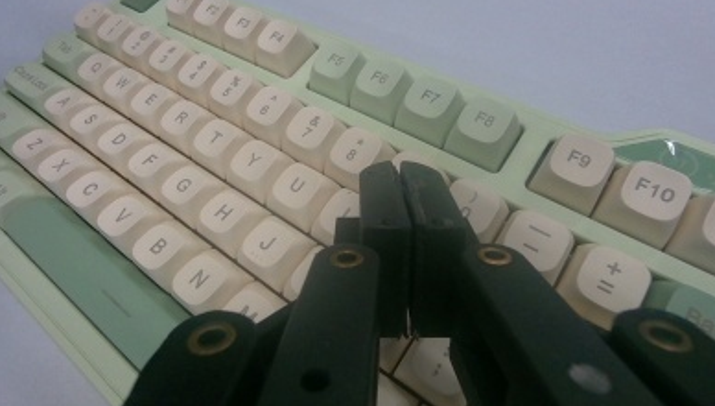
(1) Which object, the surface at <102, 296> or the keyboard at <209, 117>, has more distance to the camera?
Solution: The keyboard at <209, 117> is deeper.
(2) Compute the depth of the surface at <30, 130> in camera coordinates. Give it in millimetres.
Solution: Approximately 153 mm.
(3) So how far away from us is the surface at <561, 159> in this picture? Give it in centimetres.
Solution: About 10.6 cm from the camera.
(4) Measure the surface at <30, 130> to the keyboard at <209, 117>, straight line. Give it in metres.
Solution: My estimate is 0.072 m.
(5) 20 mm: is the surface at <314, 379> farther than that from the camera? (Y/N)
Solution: Y
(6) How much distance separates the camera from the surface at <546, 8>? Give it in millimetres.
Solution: Its depth is about 197 mm.
